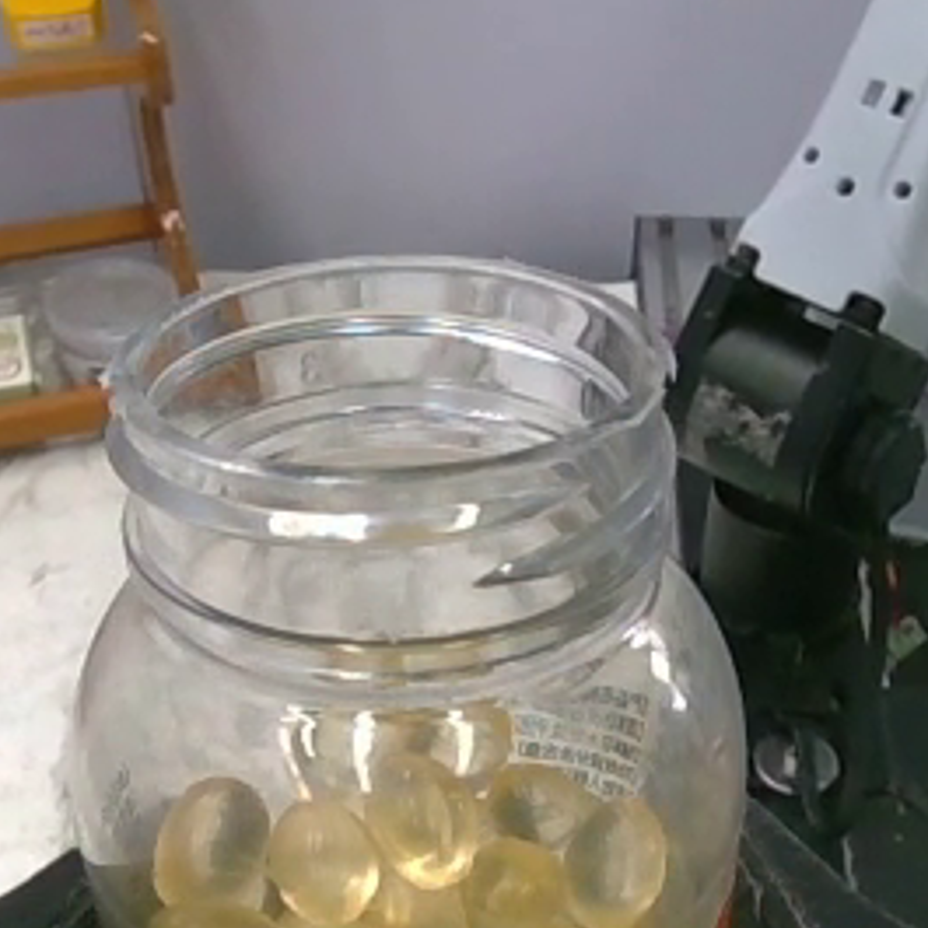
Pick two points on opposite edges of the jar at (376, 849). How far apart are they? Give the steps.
Physical size ~ 5.0 cm
Opposite edges: (82, 849), (737, 849)
Size in the image = 737 - 82 = 655 px
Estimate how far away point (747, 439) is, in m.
0.460
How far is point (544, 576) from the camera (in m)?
0.090
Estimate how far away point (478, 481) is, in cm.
8.4
